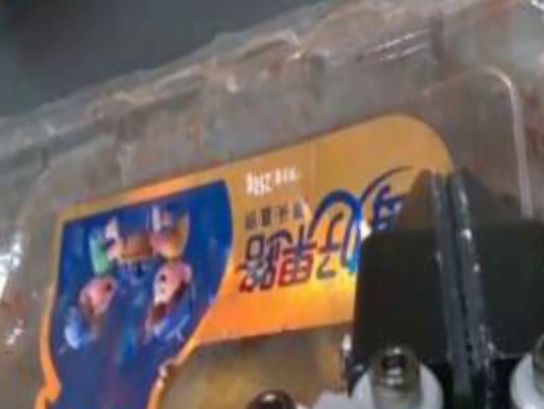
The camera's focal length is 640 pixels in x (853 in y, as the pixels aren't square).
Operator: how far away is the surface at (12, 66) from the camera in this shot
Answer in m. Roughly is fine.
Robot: ~0.33 meters
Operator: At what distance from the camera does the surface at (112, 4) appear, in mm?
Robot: ~303 millimeters
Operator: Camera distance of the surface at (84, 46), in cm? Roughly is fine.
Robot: ~30 centimeters
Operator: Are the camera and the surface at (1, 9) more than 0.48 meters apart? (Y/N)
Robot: N
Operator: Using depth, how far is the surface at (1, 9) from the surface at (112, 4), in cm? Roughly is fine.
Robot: ~9 centimeters
